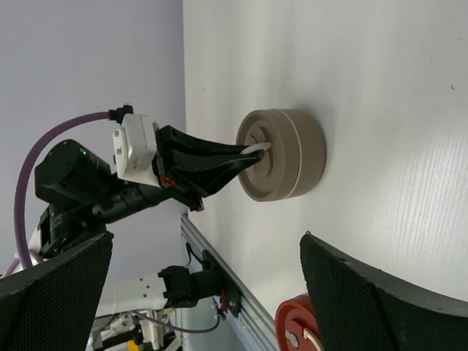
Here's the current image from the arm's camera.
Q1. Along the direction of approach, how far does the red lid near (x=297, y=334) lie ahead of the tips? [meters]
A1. 0.030 meters

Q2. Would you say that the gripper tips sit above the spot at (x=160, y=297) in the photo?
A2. yes

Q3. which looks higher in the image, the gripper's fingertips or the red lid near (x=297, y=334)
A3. the gripper's fingertips

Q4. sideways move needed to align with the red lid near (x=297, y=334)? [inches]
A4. right 4.2 inches

